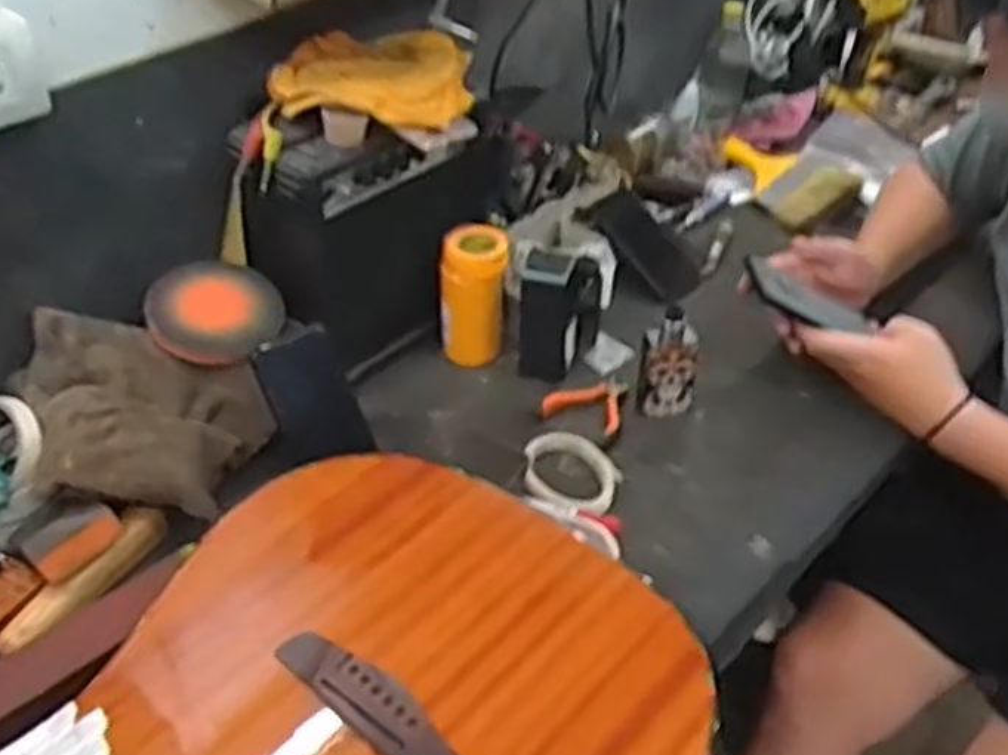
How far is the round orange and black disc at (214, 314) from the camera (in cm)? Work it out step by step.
Opposite edges: (142, 313), (286, 313)
Actual size across the view ≈ 13.5 cm
Size in the image = 286 - 142 = 144 px
Focal length ≈ 1000 px
Distance = focal length × actual size / size in the image = 1000 × 13.5 / 144 = 93.8 cm
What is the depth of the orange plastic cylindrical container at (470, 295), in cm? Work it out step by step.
Opposite edges: (474, 223), (474, 368)
Actual size across the view ≈ 15.3 cm
Size in the image = 368 - 223 = 145 px
Distance = focal length × actual size / size in the image = 1000 × 15.3 / 145 = 105.5 cm
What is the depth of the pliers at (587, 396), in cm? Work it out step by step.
Opposite edges: (539, 409), (621, 409)
Actual size across the view ≈ 8.4 cm
Size in the image = 621 - 539 = 82 px
Distance = focal length × actual size / size in the image = 1000 × 8.4 / 82 = 102.4 cm
